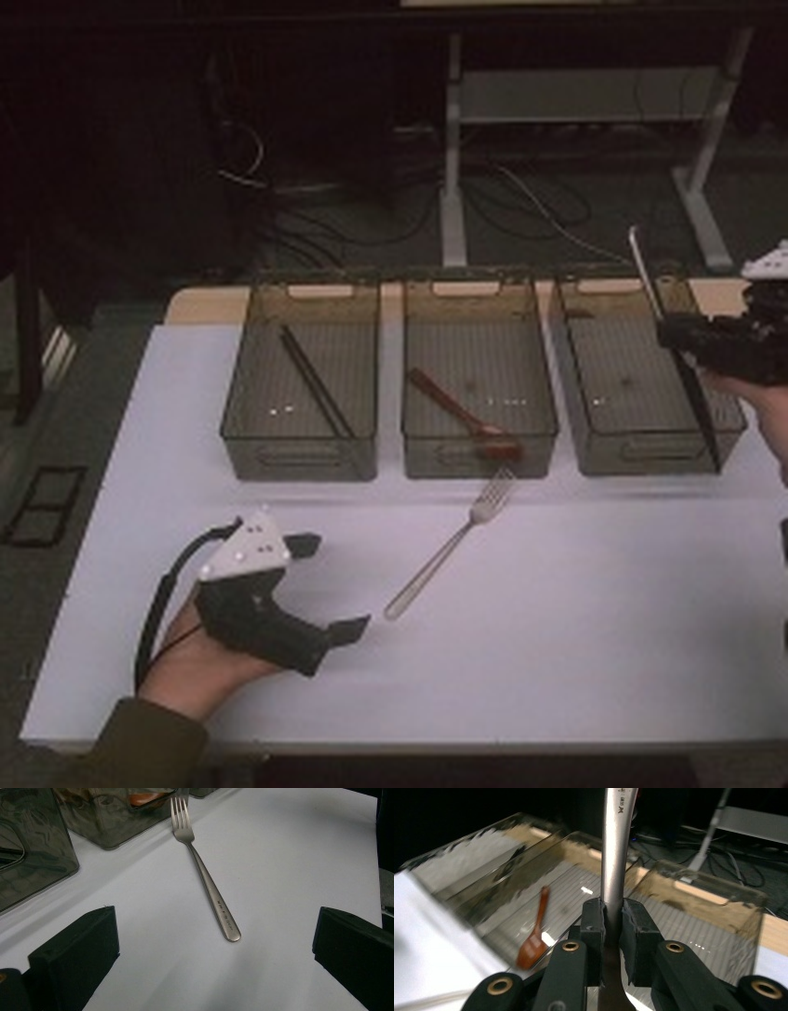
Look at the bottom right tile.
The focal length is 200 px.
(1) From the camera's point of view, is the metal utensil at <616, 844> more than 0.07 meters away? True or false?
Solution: true
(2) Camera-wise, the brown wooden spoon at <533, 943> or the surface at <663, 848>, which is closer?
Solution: the brown wooden spoon at <533, 943>
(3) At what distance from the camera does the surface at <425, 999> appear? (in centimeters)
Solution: 26.7 centimeters
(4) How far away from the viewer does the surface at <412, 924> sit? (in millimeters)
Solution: 359 millimeters
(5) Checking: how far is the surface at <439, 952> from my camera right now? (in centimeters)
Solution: 31.5 centimeters
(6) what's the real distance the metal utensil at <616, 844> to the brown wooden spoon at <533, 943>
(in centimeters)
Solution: 23.7 centimeters
